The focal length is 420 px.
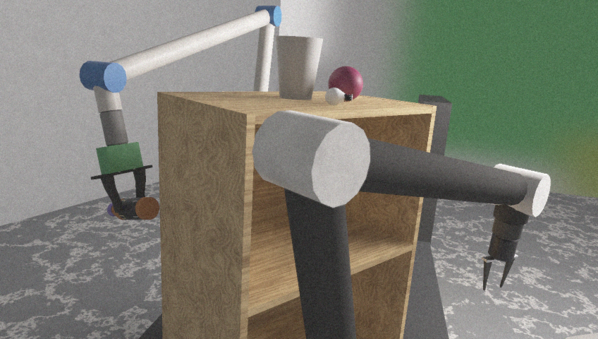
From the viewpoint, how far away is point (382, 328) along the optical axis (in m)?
1.016

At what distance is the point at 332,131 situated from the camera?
0.436 metres

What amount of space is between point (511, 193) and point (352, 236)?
335 millimetres

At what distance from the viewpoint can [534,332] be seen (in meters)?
2.234

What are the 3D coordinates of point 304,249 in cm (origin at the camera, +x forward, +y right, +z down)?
(51.4, 0.6, 9.7)

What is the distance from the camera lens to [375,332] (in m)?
1.035

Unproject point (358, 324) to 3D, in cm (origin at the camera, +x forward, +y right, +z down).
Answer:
(107.7, 15.2, 39.4)

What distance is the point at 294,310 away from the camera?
116.3 cm

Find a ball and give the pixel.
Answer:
(346, 81)

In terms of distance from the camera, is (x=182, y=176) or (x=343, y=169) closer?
(x=343, y=169)

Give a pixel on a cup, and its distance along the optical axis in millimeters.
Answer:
[297,66], 773 millimeters

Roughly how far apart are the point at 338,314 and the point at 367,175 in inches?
7.36

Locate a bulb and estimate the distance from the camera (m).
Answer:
(336, 97), 0.723 m

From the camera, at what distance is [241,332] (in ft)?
2.124

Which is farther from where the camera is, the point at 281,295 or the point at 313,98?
the point at 313,98

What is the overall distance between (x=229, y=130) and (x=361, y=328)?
2.317ft

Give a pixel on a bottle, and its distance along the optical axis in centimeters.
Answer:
(137, 208), 83.3 centimeters

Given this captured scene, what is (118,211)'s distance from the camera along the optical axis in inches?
33.63

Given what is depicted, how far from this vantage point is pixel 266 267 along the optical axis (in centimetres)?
77.8

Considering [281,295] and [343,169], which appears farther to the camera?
[281,295]

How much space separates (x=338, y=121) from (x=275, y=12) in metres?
0.922
